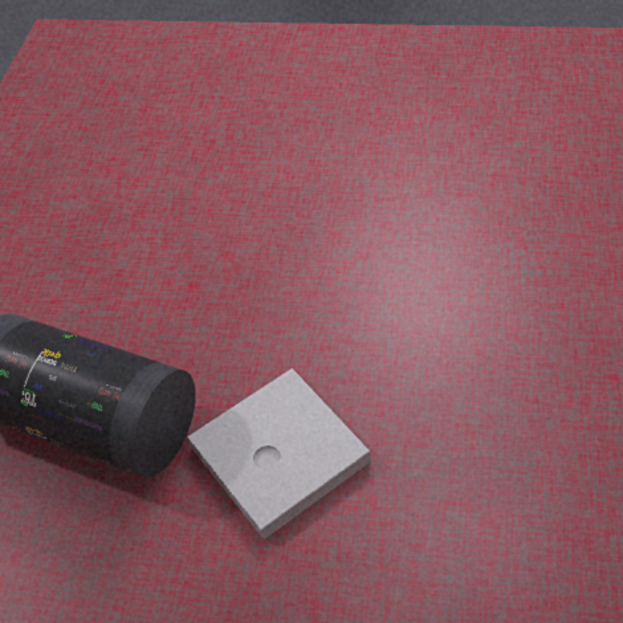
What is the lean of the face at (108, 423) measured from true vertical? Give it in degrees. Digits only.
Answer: 46
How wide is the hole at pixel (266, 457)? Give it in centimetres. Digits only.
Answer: 1.6
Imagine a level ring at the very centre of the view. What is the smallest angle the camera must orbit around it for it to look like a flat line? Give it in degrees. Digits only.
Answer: 50
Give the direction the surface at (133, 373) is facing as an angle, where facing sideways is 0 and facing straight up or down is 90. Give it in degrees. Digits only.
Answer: 75
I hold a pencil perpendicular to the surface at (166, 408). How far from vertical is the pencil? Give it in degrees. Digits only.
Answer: 90
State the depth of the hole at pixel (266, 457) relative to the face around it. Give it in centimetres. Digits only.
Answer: 0.3
